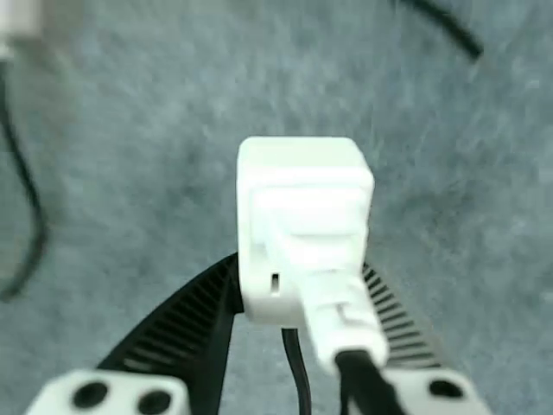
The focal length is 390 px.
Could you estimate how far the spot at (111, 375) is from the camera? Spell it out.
Eight centimetres.
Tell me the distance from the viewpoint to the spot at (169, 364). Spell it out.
Eight centimetres.
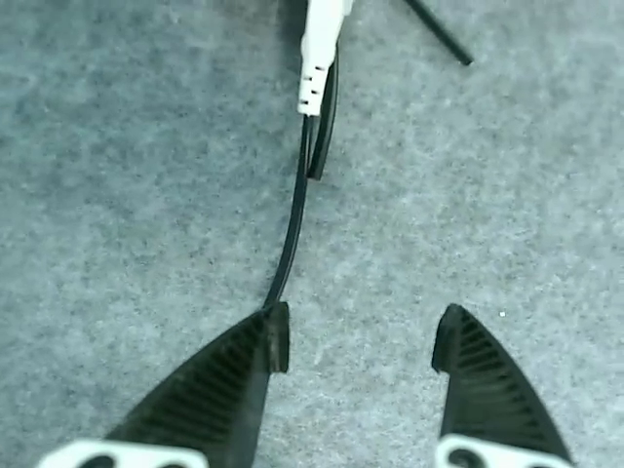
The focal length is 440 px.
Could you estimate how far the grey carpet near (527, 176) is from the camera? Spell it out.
Sixteen centimetres.
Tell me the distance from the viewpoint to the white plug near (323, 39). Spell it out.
Thirteen centimetres.
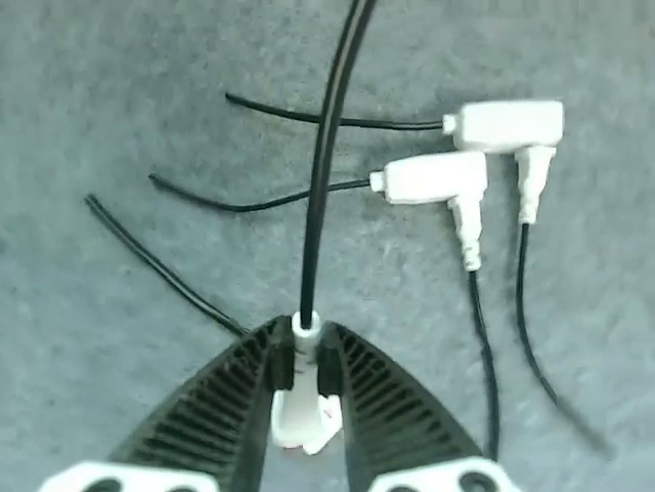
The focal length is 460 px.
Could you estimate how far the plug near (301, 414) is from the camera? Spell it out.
Thirteen centimetres.
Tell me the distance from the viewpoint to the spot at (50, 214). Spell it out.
Twenty-six centimetres.
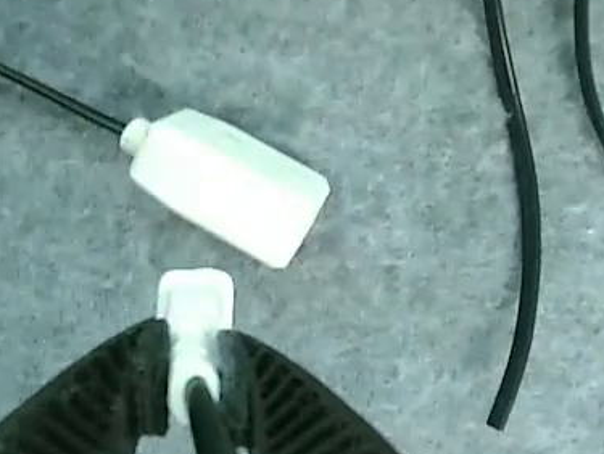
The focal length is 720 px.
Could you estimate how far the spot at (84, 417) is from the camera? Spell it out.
Ten centimetres.
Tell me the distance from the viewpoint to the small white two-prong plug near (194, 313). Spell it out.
Fourteen centimetres.
